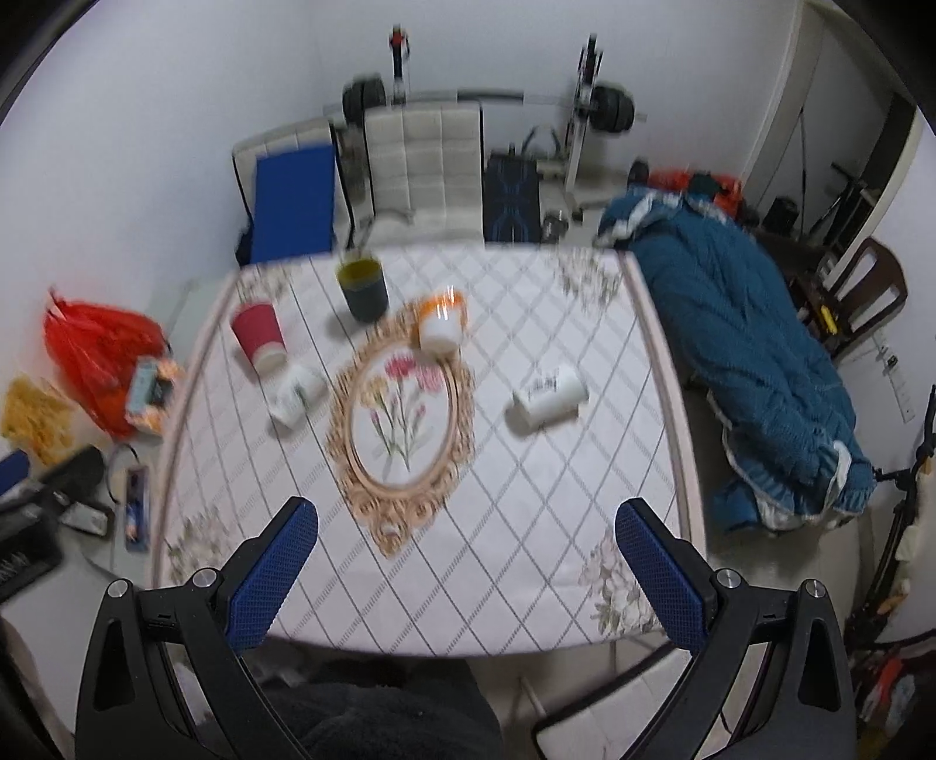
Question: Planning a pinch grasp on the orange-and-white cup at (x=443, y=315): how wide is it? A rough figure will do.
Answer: Around 3 in, I'd say.

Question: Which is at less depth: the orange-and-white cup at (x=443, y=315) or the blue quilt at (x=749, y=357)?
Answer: It's the orange-and-white cup.

